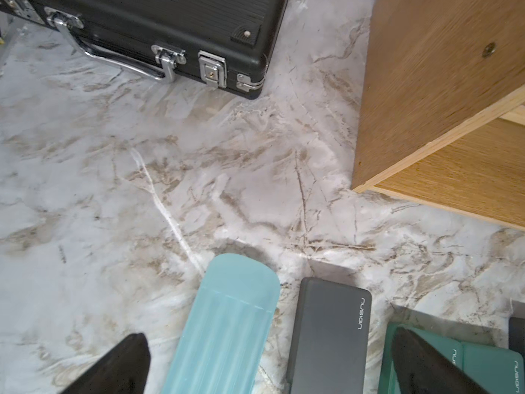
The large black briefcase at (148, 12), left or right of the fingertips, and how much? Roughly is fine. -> left 11 cm
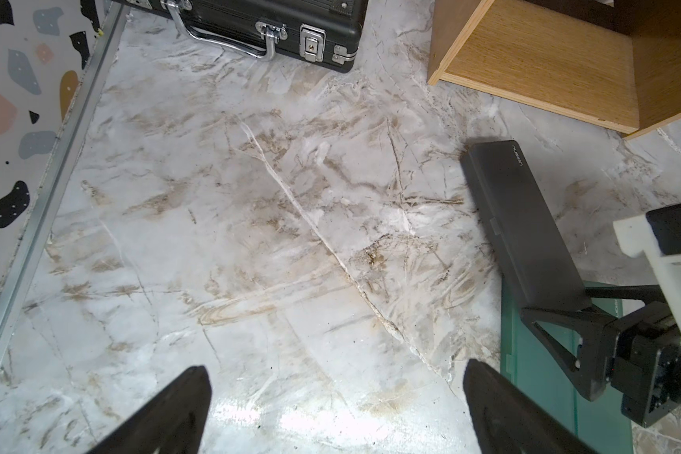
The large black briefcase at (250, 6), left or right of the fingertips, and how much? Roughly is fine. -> left 9 cm
